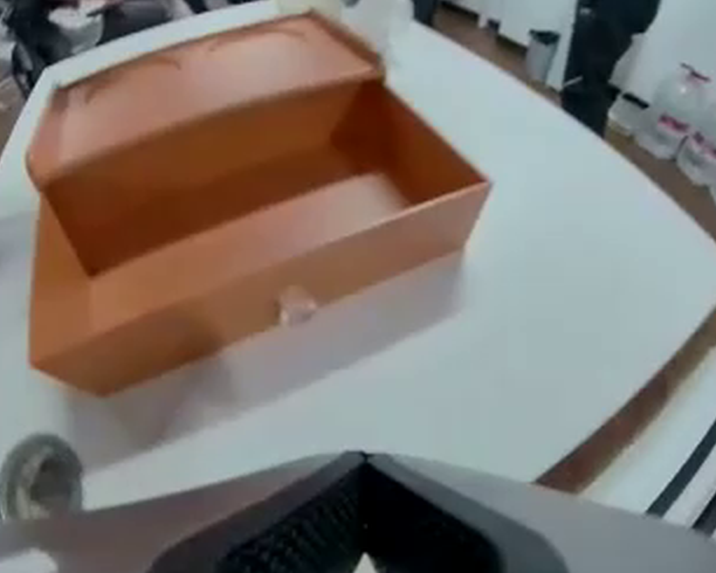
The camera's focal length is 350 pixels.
distance camera the tray located at x=242, y=223
A rough figure will do. Reply in plain English. By my estimate, the tray located at x=242, y=223 is 245 mm from the camera.
distance camera pixel x=113, y=92
A rough figure will do. Reply in plain English. The camera depth at pixel x=113, y=92 is 220 mm.
Verify: pixel x=471, y=370 has smaller depth from the camera than pixel x=214, y=29. Return a boolean. true
what is distance of pixel x=583, y=183 to the camera
A rough figure will do. Reply in plain English. Along the camera's viewing axis, pixel x=583, y=183 is 275 mm out.
Roughly how far is pixel x=113, y=92 from the tray located at x=242, y=223 in the actual scene? A rough figure will do. Reply in plain English. The direct distance between pixel x=113, y=92 and the tray located at x=242, y=223 works out to 147 mm.
